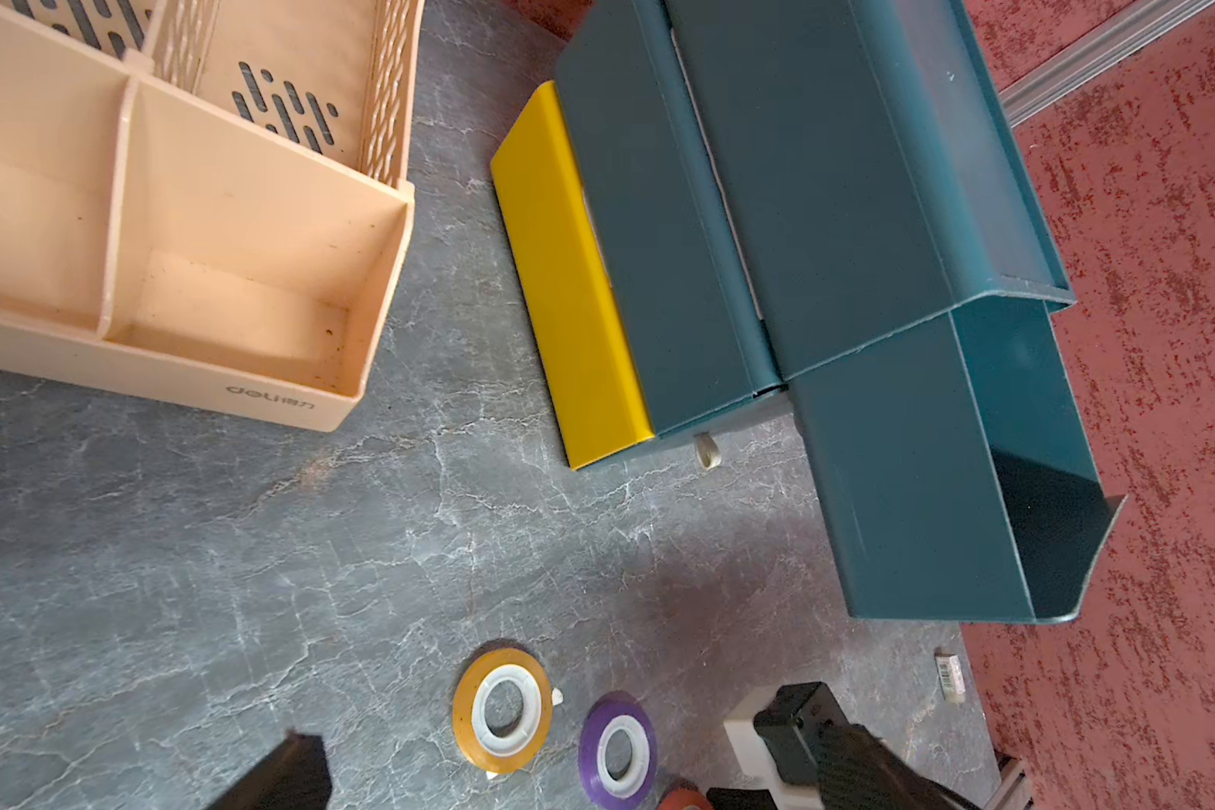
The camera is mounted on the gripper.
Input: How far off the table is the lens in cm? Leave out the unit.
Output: 26.0
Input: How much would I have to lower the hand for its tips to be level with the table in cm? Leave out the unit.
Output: 17.4
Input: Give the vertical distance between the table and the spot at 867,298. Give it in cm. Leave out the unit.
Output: 19.4
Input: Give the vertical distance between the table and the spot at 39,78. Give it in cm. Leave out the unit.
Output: 8.4
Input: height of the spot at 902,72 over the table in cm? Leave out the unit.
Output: 22.4
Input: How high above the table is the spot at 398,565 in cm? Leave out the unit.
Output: 0.0
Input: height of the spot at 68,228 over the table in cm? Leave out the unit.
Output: 3.6
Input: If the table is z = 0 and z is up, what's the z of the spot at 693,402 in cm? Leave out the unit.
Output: 11.0
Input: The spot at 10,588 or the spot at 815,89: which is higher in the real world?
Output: spot at 815,89
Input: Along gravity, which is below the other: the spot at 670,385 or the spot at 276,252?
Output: spot at 276,252
